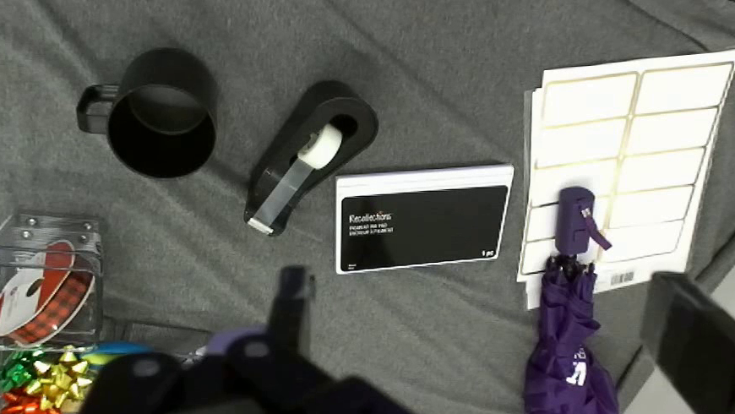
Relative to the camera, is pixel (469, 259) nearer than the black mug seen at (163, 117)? No.
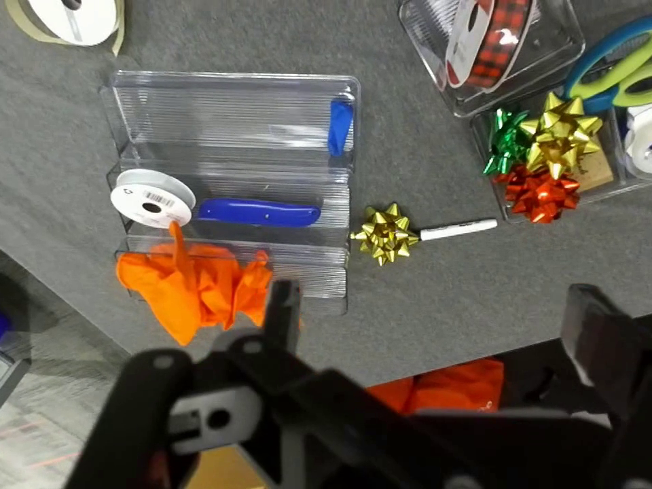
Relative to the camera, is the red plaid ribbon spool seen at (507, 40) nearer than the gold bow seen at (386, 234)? Yes.
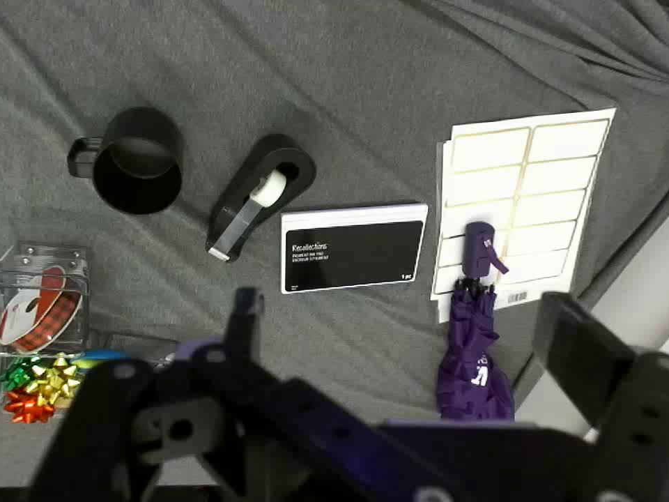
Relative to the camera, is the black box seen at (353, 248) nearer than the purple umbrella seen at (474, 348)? Yes.
